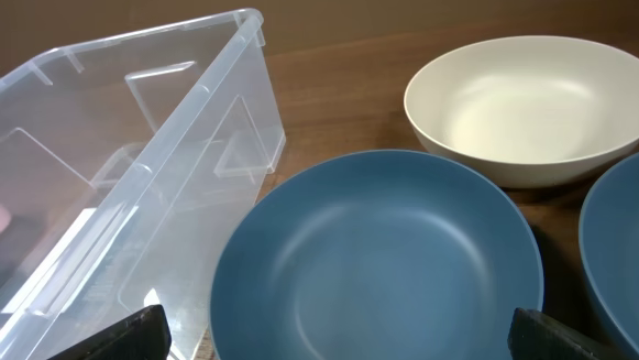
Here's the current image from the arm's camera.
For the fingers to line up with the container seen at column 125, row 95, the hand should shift 264 mm left.
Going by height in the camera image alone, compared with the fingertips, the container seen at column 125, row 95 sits higher.
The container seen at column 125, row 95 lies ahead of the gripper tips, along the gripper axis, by 351 mm.
